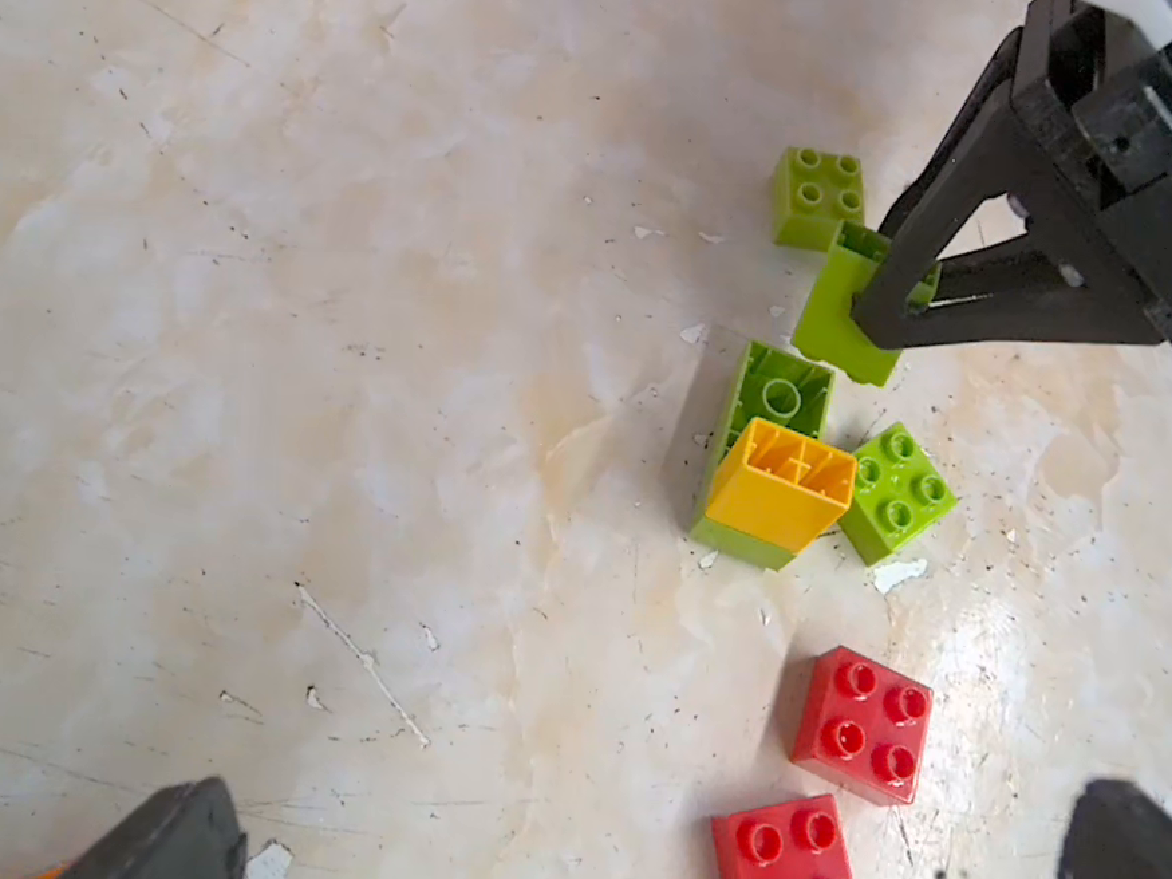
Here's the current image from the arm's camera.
- If you scatter-plot the objects' pixel coordinates on matplotlib's default y-up axes without inverting them, which of the green brick at x=833, y=342 or the tall lime-green brick at x=906, y=499 is plotted lower?
Options: the green brick | the tall lime-green brick
- the green brick
- With a dark bar growing down from the image's top, would the green brick at x=833, y=342 stay uncovered longer than the tall lime-green brick at x=906, y=499?
Options: no | yes
- no
- Splitting the image down the middle, would the right piece hold more or less of the tall lime-green brick at x=906, y=499 than the left piece?
Options: less | more
- more
- Which side, right or left, should the arm veer to deliberately nudge the green brick at x=833, y=342?
Options: right | left
- right
